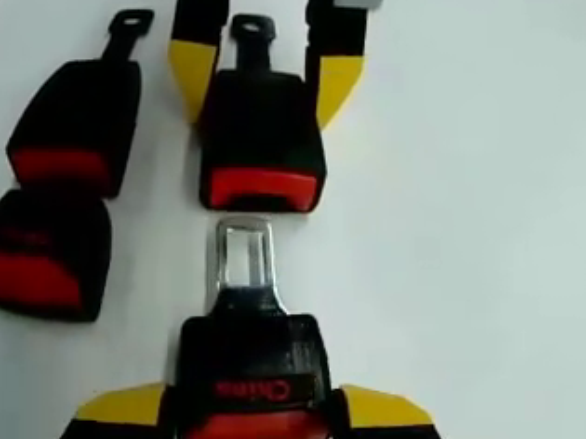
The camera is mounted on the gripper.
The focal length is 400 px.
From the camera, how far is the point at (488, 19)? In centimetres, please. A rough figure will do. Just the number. 35
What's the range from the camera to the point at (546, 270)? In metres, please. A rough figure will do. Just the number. 0.20
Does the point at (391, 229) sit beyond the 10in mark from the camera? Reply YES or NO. NO
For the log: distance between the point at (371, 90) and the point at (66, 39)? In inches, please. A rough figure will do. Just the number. 8
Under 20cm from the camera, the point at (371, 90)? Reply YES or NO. NO
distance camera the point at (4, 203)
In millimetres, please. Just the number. 123
